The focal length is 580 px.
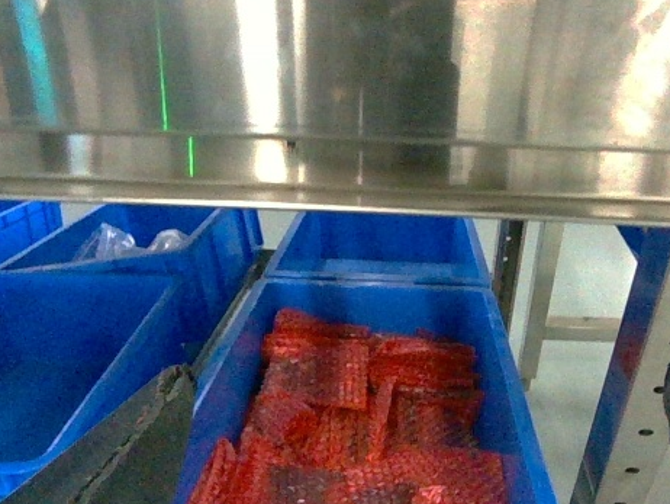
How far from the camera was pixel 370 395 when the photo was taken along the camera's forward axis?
75.2cm

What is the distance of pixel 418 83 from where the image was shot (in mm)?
225

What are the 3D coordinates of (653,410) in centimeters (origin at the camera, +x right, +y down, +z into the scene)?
(26.5, 13.2, 46.7)

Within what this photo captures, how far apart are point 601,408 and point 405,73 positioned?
1.383 feet

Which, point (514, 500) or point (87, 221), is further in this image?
point (87, 221)

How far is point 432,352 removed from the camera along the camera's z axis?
2.547 ft

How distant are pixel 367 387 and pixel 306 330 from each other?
12.7 cm

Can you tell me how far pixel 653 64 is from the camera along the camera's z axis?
0.209m

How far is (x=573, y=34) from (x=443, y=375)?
0.615 metres

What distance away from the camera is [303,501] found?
1.828 feet

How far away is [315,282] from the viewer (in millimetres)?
873

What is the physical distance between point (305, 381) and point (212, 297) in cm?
33.4

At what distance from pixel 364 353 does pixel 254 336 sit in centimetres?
15.0

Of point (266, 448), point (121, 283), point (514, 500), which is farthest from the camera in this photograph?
point (121, 283)

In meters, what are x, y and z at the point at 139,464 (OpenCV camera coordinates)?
(-0.027, 0.029, 0.081)

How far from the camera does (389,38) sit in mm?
219

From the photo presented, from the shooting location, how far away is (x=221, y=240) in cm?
109.0

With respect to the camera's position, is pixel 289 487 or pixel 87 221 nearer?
pixel 289 487

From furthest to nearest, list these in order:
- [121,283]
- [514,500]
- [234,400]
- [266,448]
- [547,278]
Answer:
[547,278], [121,283], [234,400], [266,448], [514,500]

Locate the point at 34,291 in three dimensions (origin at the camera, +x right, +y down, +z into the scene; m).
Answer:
(-0.462, 0.061, 0.926)

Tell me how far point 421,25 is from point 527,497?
1.395 feet

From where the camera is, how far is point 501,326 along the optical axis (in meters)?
0.744
